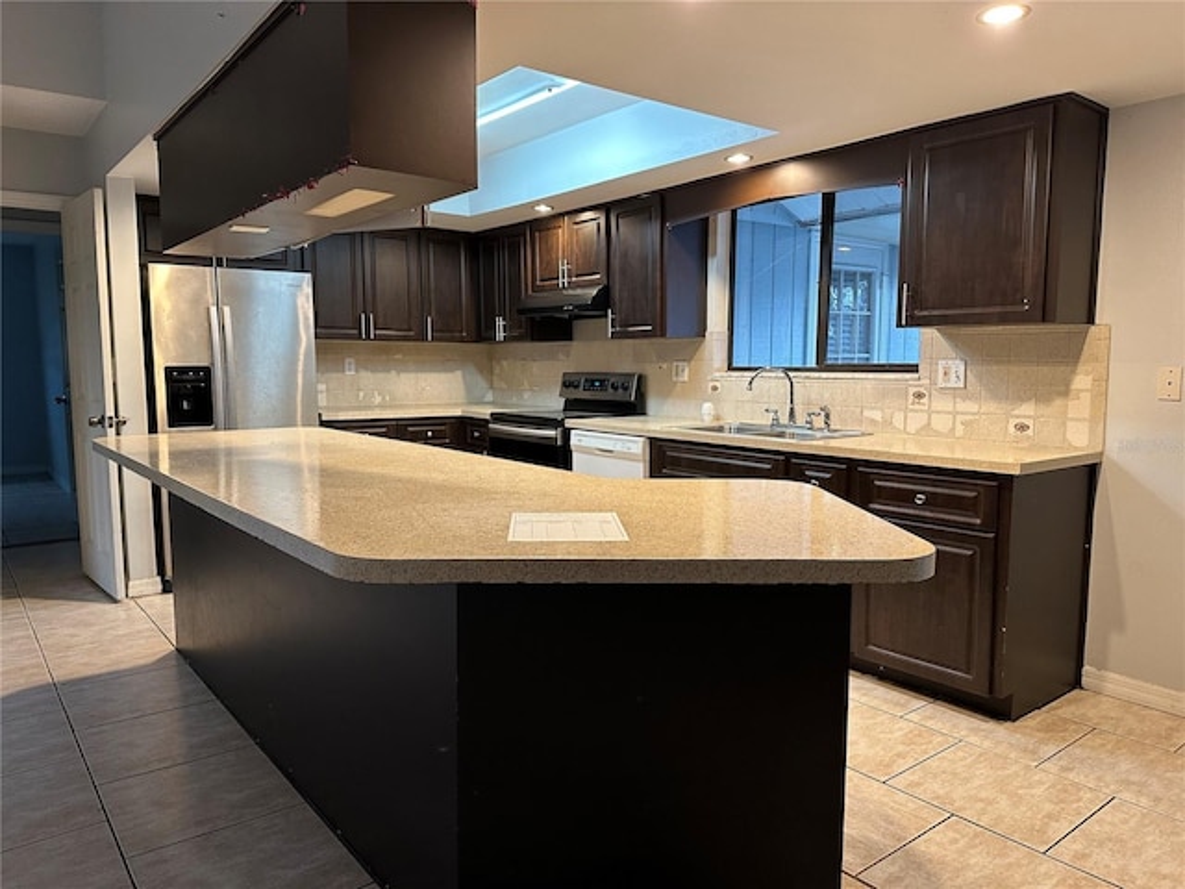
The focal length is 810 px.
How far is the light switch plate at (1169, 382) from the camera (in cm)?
283.8
